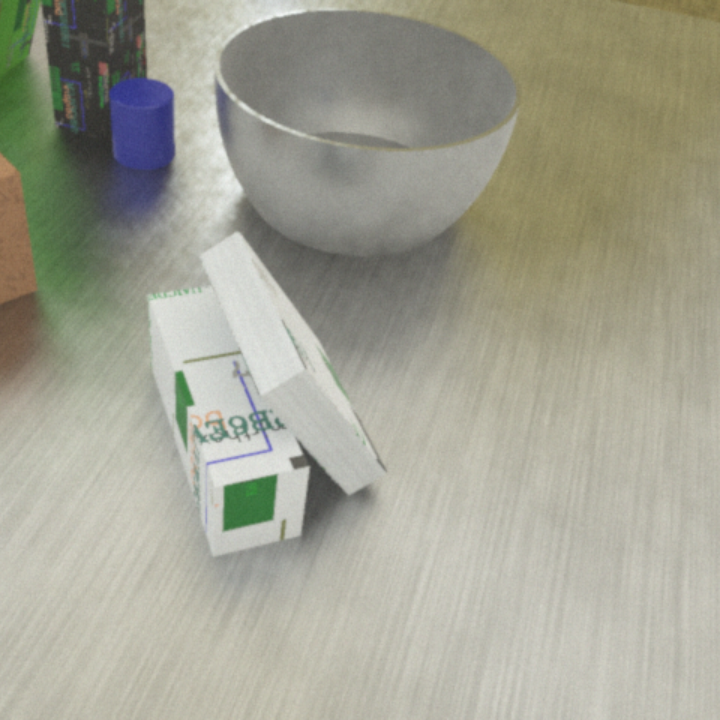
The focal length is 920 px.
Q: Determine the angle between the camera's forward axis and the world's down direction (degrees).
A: 48
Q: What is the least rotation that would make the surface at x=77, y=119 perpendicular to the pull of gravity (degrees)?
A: 90
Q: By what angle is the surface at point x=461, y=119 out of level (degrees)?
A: 73
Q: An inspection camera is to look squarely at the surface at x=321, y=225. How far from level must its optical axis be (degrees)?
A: 22
